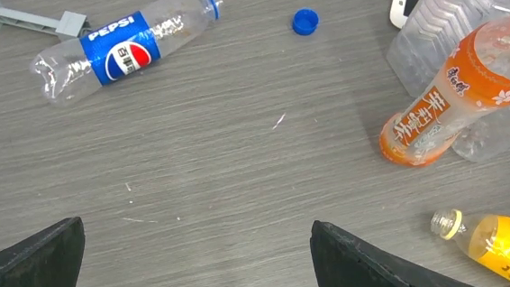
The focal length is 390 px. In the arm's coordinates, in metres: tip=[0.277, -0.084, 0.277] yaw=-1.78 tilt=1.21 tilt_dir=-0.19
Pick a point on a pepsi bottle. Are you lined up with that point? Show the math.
Pepsi bottle: at (84, 63)
Spot straight below the gripper: (210, 282)
Error right in the image ≈ -0.137 m
Error up in the image ≈ 0.231 m
Image right, in the arm's axes = (cos(yaw), sin(yaw)) = (cos(-1.78), sin(-1.78)) = (-0.208, -0.978)
Image up, in the arm's axes = (-sin(yaw), cos(yaw)) = (0.978, -0.208)
Move = error right · image right + error up · image up = -0.137 · (-0.208, -0.978) + 0.231 · (0.978, -0.208) = (0.254, 0.086) m
Goal = tip + move = (0.277, -0.084) + (0.254, 0.086) = (0.531, 0.002) m
Distance to move = √(0.254² + 0.086²) = 0.268 m
Lined up (within 0.02 m)? 0.268 ≥ 0.02, so no
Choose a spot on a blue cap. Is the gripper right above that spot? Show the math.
Blue cap: at (307, 18)
Spot straight below the gripper: (210, 282)
Error right in the image ≈ 0.124 m
Error up in the image ≈ 0.316 m
Image right, in the arm's axes = (cos(yaw), sin(yaw)) = (cos(-1.78), sin(-1.78)) = (-0.208, -0.978)
Image up, in the arm's axes = (-sin(yaw), cos(yaw)) = (0.978, -0.208)
Move = error right · image right + error up · image up = 0.124 · (-0.208, -0.978) + 0.316 · (0.978, -0.208) = (0.283, -0.187) m
Goal = tip + move = (0.277, -0.084) + (0.283, -0.187) = (0.560, -0.271) m
Distance to move = √(0.283² + (-0.187)²) = 0.339 m
Lined up (within 0.02 m)? 0.339 ≥ 0.02, so no
